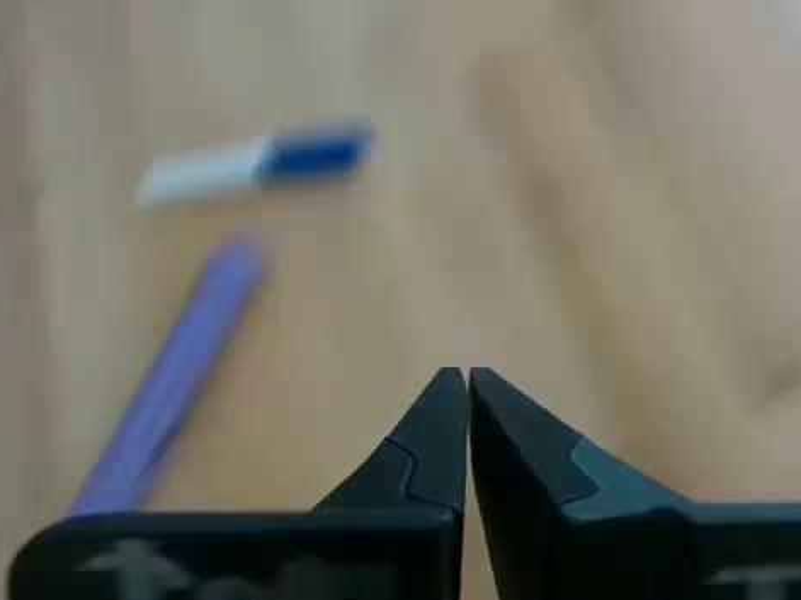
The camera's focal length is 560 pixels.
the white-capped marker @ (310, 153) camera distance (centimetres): 21.5
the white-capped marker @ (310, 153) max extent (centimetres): 9.3
